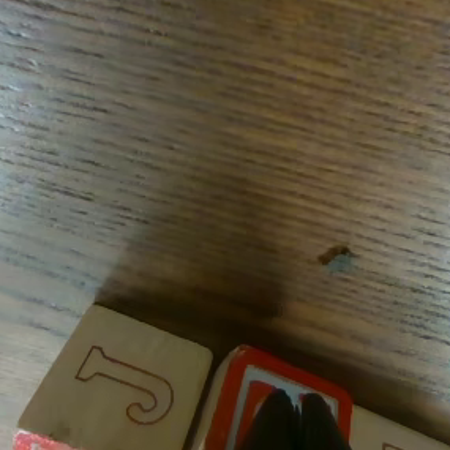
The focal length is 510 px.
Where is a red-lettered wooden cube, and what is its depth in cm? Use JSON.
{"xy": [253, 373], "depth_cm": 10.5}
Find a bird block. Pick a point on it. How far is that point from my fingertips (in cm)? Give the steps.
Where the fingertips would meet: pixel (291, 418), depth ≈ 9.5 cm
Bird block: pixel (105, 420), depth ≈ 9.6 cm
Ahead = object depth - fingertip depth = 9.6 - 9.5 = 0.1 cm
Right of the fingertips ≈ -3.5 cm
Down from the fingertips ≈ 0.1 cm
Total distance = √(ahead² + right² + down²) = √(0.1² + (-3.5)² + 0.1²) = 3.5 cm
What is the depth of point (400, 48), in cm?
6.6
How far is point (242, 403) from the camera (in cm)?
10.0
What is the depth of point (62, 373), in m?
0.099
